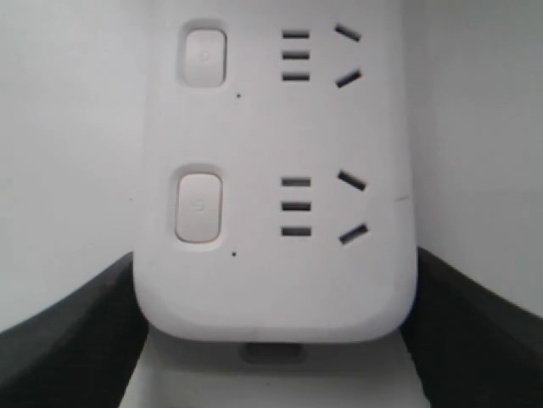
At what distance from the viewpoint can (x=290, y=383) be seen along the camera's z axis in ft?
0.41

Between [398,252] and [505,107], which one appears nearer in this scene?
[398,252]

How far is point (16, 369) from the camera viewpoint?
0.07 metres

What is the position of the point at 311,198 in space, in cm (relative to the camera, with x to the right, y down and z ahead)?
(1.1, 0.3, 10.6)

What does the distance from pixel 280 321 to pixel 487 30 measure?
0.424 feet

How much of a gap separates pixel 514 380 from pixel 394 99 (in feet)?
0.23

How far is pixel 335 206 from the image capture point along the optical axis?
0.11 metres

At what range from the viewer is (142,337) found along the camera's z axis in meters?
0.12

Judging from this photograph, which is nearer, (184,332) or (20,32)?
(184,332)

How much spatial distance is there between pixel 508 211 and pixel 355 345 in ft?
0.22

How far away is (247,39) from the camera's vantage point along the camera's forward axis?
0.388 ft

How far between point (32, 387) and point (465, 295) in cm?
8.4

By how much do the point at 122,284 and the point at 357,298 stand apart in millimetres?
56

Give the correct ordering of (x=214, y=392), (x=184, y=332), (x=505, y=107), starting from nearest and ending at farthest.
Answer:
(x=184, y=332), (x=214, y=392), (x=505, y=107)

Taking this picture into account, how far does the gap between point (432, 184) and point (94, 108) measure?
0.12 m

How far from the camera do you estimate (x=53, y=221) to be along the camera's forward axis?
5.41 inches

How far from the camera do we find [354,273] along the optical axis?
102 millimetres

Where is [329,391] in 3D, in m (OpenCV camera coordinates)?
(0.018, 0.061, 0.125)

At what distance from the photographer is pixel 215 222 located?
0.344ft

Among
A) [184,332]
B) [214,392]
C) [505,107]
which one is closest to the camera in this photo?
[184,332]

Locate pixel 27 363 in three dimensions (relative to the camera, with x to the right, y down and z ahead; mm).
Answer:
(-41, 30, 71)

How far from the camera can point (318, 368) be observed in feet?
0.41
